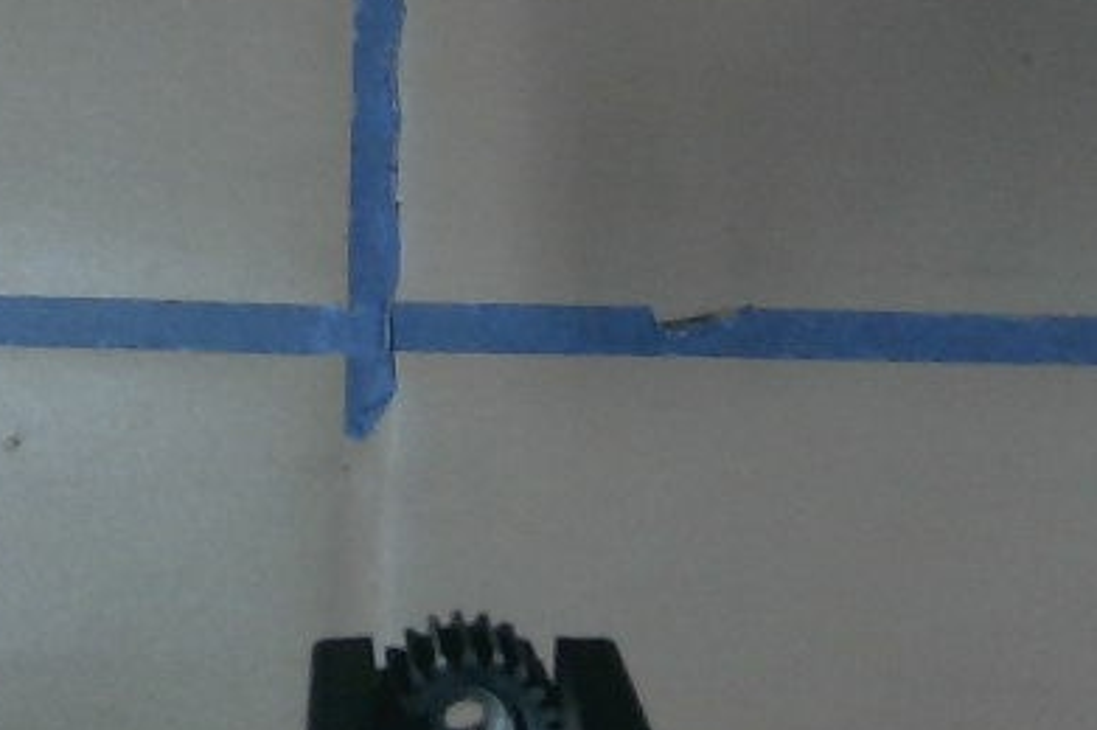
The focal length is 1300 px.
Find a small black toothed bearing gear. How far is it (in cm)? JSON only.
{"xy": [469, 697], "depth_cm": 14.1}
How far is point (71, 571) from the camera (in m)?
0.26
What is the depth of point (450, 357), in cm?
25.6
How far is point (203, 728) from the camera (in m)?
0.27
